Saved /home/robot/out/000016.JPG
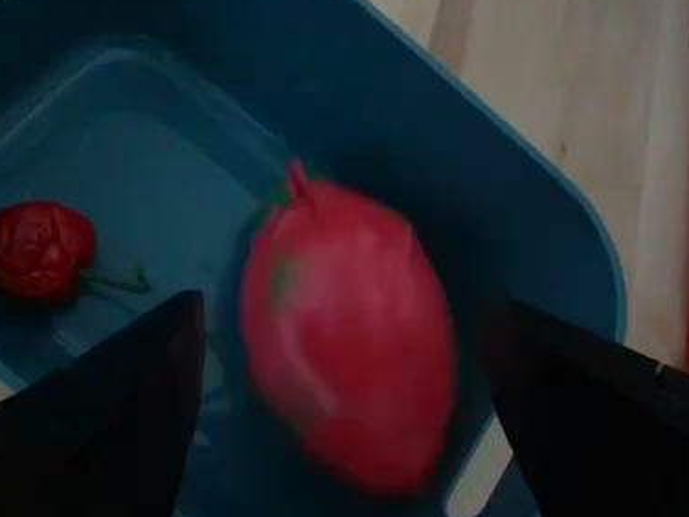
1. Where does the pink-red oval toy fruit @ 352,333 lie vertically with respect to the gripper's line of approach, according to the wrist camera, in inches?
0.4 inches down
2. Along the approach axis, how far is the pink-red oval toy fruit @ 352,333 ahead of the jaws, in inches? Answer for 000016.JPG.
0.6 inches
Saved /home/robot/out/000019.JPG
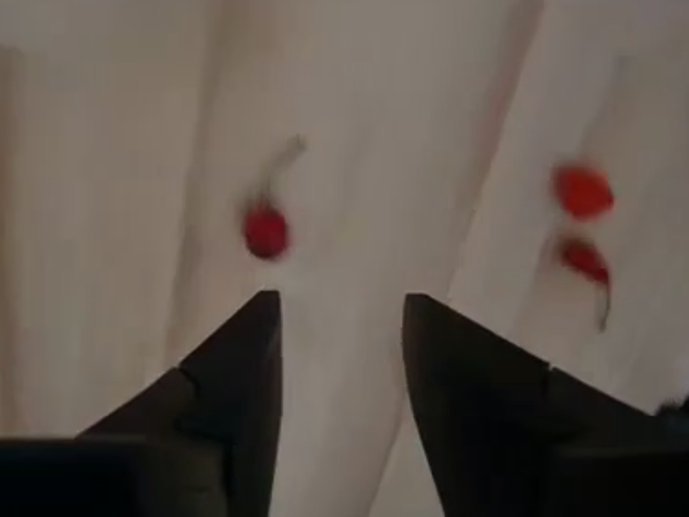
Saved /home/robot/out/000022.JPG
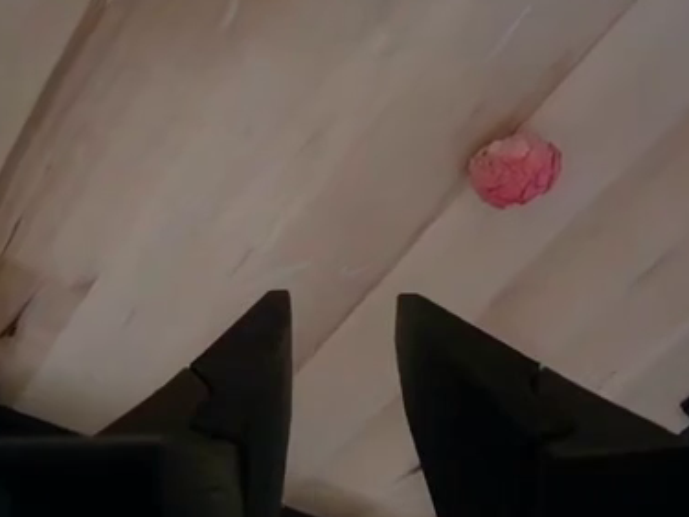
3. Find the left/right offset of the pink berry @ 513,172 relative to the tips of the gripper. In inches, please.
2.5 inches to the right
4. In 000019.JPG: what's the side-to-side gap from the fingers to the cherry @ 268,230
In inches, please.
0.8 inches to the left
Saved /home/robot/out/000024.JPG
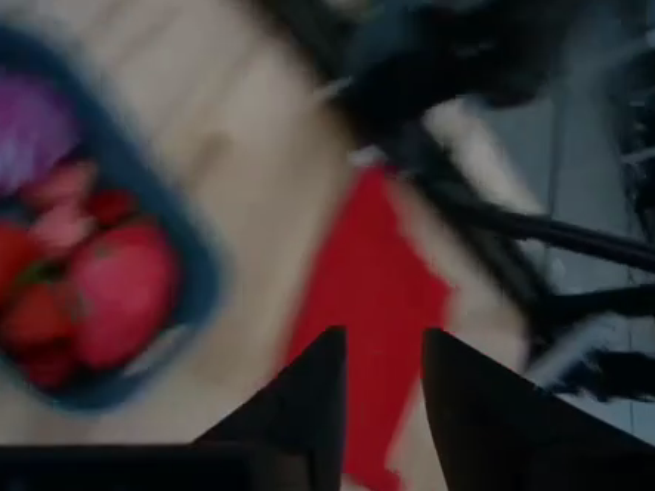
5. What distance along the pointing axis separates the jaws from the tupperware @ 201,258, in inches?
4.8 inches
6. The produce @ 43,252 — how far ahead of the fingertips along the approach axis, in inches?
3.5 inches
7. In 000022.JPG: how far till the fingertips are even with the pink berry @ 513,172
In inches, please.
3.6 inches
